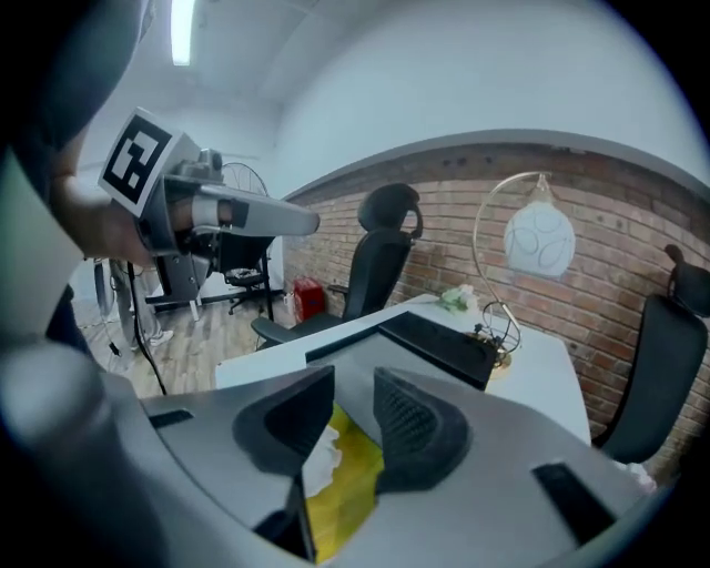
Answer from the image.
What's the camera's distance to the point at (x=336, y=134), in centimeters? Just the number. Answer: 91.8
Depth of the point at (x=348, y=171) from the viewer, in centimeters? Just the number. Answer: 99.6
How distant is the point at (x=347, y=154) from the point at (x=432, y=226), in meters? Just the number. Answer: 0.676
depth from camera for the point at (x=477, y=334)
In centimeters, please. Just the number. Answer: 36.3
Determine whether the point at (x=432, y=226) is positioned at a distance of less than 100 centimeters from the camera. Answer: yes
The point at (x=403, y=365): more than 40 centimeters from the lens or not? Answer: no
